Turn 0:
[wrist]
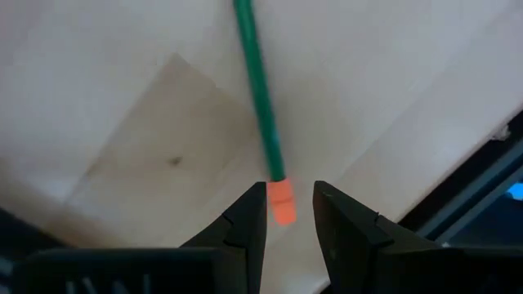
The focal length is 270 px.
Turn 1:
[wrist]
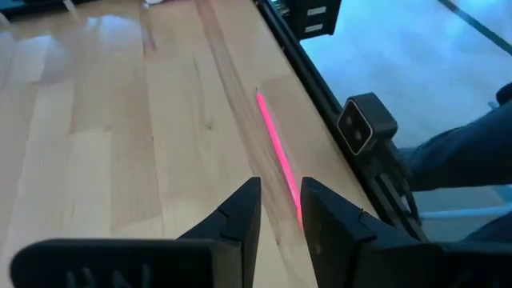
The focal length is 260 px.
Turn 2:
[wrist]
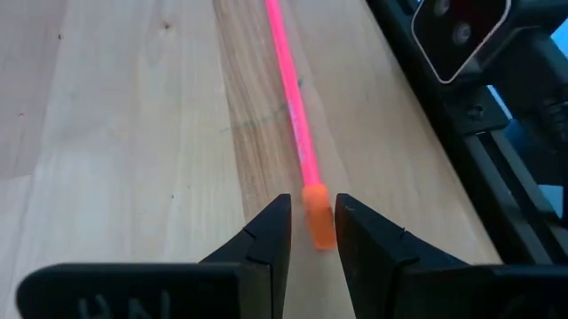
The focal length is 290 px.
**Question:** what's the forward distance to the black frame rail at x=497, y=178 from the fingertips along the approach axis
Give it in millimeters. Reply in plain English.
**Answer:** Looking down the gripper's axis, the fingertips are behind the black frame rail at x=497, y=178 by 17 mm.

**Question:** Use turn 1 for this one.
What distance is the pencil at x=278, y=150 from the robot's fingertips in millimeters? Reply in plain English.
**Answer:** The gap from the gripper tips to the pencil at x=278, y=150 is around 164 mm.

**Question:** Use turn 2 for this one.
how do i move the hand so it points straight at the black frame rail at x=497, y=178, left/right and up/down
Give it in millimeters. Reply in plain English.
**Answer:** To aim the arm at the black frame rail at x=497, y=178, jog it 81 mm right and 7 mm up.

